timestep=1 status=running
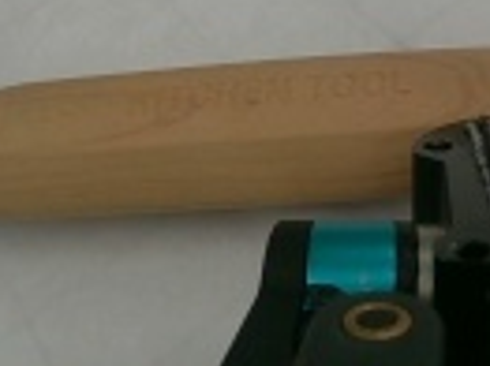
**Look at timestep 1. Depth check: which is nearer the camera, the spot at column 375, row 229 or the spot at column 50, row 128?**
The spot at column 375, row 229.

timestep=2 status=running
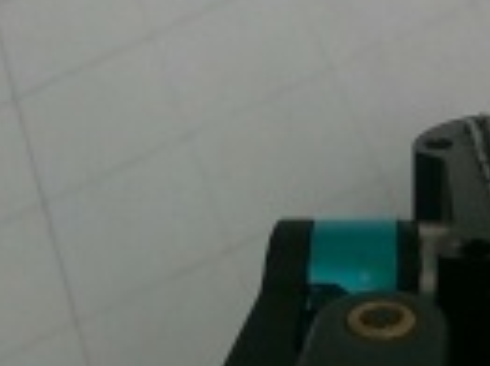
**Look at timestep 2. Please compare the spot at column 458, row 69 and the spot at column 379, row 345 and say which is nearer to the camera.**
The spot at column 379, row 345.

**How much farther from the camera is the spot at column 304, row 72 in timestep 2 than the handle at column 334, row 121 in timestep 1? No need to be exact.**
3 centimetres.

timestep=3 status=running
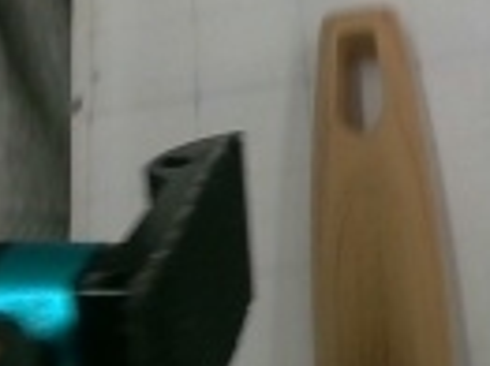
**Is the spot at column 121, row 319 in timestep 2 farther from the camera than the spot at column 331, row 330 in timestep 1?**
Yes.

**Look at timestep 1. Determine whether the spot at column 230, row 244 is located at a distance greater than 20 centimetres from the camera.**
No.

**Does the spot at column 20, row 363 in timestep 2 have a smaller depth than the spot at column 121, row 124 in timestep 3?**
Yes.

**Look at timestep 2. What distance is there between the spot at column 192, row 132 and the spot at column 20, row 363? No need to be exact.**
4 centimetres.

